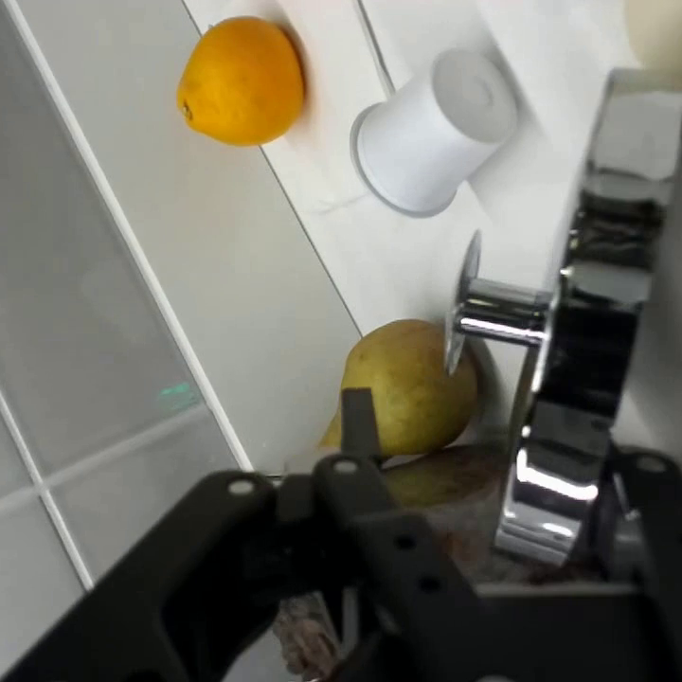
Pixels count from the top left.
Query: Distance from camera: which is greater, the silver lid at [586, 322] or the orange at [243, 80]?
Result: The orange
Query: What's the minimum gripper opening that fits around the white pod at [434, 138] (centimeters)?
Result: 4.1 cm
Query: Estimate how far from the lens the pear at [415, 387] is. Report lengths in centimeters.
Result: 31.9 cm
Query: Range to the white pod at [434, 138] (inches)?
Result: 9.5 in
